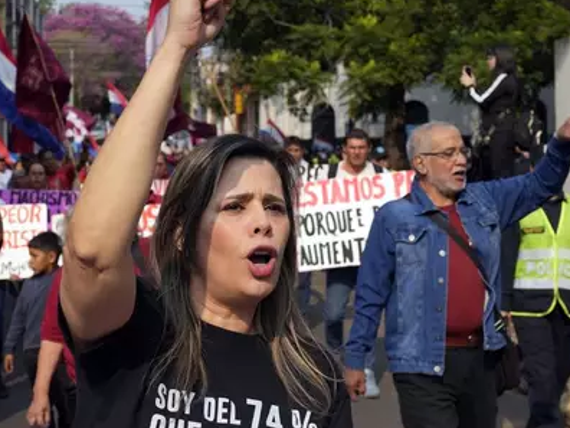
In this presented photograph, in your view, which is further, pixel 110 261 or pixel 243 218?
pixel 243 218

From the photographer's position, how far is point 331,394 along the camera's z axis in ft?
9.13

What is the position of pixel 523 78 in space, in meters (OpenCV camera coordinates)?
(4.16, -2.36, 21.55)

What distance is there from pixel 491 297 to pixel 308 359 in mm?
2798

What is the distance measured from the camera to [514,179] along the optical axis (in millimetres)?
5756

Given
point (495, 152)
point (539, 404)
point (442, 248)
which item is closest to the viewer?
point (442, 248)

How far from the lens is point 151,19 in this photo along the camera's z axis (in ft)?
35.9

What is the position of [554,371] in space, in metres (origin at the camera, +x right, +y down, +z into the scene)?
(1.67, 0.97, 7.65)

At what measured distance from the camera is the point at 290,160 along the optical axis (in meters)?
2.87

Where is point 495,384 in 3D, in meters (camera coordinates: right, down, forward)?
(0.95, 0.77, 5.58)

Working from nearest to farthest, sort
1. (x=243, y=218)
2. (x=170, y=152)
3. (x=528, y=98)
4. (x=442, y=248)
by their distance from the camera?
1. (x=243, y=218)
2. (x=442, y=248)
3. (x=528, y=98)
4. (x=170, y=152)

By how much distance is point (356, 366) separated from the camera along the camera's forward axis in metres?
5.65

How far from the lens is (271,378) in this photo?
2.67m

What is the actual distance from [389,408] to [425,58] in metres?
13.4

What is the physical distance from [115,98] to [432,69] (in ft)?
19.1

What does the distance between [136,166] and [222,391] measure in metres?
0.60

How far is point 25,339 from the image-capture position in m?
7.87

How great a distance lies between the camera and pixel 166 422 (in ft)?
8.22

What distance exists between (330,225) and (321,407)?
893 centimetres

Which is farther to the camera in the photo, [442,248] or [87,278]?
[442,248]

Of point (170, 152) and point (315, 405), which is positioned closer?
point (315, 405)

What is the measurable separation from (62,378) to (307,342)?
4637 millimetres

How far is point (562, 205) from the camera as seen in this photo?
7.74m
